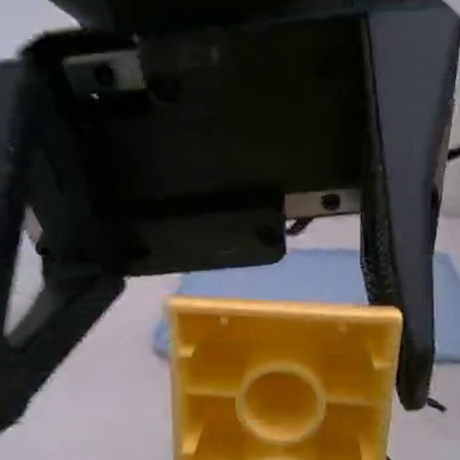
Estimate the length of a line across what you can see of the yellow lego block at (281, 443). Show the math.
Actual size ~ 3.3 cm
Opposite edges: (173, 437), (386, 449)
Size in pixels = sqrt((386 - 173)**2 + (449 - 437)**2) = 213 px
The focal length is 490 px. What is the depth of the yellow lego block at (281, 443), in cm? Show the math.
Depth = focal length * actual size / size in pixels = 490 * 3.3 / 213 = 7.6 cm
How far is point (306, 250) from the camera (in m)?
0.801
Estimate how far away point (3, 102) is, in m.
0.102
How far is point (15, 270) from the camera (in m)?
0.094
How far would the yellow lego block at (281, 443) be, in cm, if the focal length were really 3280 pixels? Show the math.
Depth = focal length * actual size / size in pixels = 3280 * 3.3 / 213 = 50.8 cm
